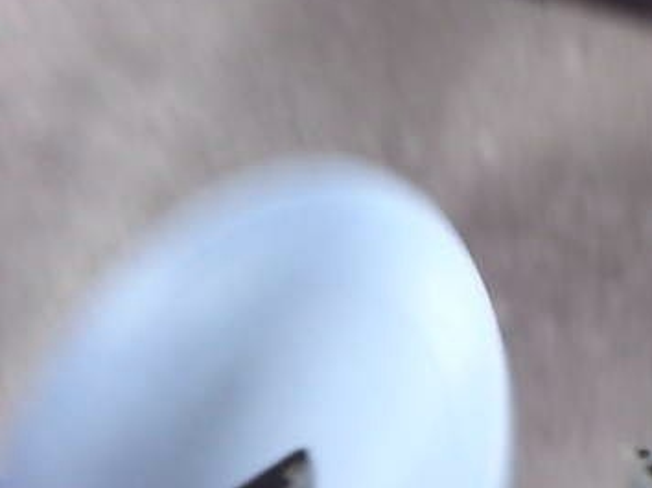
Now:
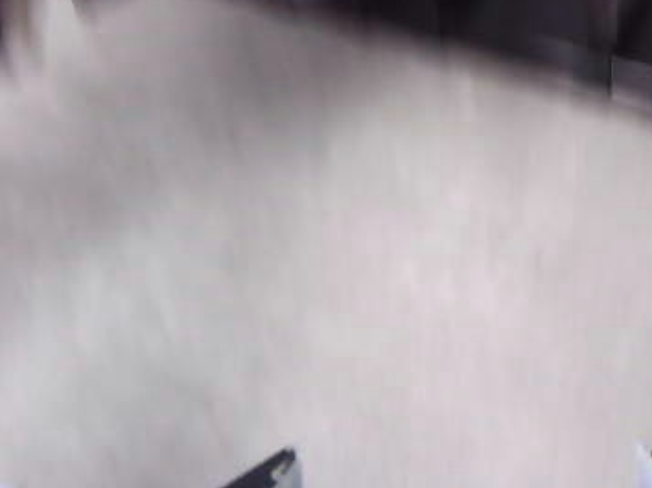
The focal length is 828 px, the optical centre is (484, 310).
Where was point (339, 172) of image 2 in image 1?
[413, 165]
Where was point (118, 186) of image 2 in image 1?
[170, 179]
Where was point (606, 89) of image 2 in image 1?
out of view
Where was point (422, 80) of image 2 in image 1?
[514, 36]
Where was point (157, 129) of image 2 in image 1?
[206, 106]
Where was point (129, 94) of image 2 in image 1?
[174, 60]
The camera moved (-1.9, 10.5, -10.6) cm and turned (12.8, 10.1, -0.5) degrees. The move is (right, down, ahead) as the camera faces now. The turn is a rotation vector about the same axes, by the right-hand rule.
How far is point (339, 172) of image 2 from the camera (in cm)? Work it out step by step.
In image 1: (413, 165)
Lens distortion: small
Without the rotation = (413, 165) rotated by (-12.8, -10.1, 0.5) degrees = (264, 349)
Parallax in y = 349 - 172 = 177 px
Pixels from centre = 349 - 310 = 39 px
Depth = (focal length · move down - pixels from centre · move ahead) / parallax = (828 · 10.5 - 39 · (-10.6)) / 177 = (8694 - (-413.4)) / 177 = 9107.4 / 177 = 51.5 cm
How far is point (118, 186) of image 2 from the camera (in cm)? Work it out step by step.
In image 1: (170, 179)
Lens distortion: small
Without the rotation = (170, 179) rotated by (-12.8, -10.1, 0.5) degrees = (-6, 359)
Parallax in y = 359 - 186 = 173 px
Pixels from centre = 359 - 310 = 49 px
Depth = (focal length · move down - pixels from centre · move ahead) / parallax = (828 · 10.5 - 49 · (-10.6)) / 173 = (8694 - (-519.4)) / 173 = 9213.4 / 173 = 53.3 cm
